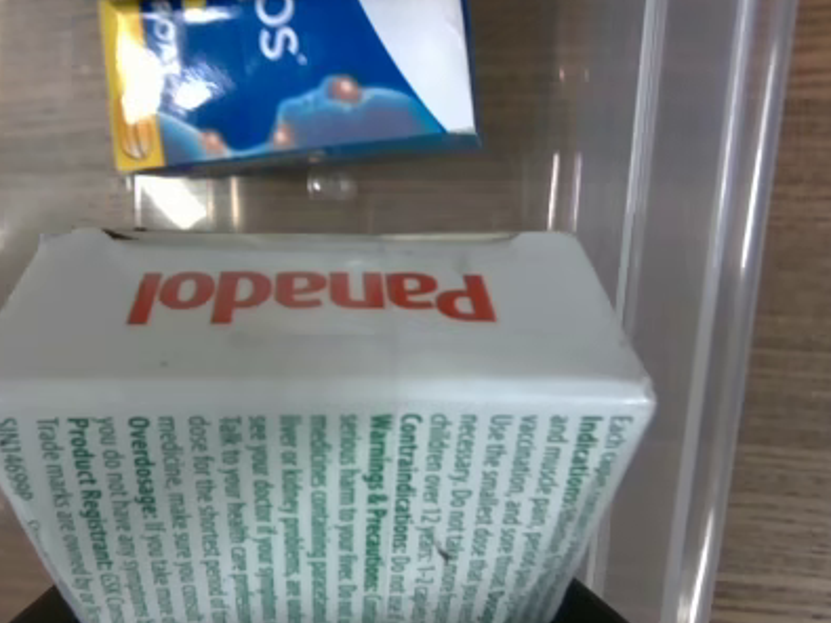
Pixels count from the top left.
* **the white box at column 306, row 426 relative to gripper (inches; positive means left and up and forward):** [0.1, 1.6, -1.1]
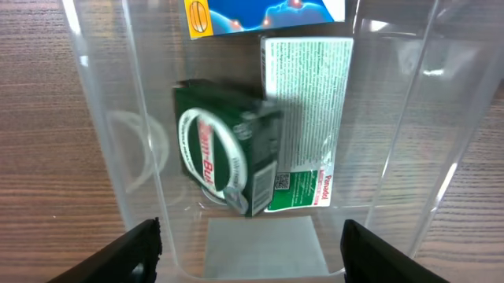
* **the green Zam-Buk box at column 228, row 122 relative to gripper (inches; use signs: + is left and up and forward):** [0.5, 0.9, 2.2]
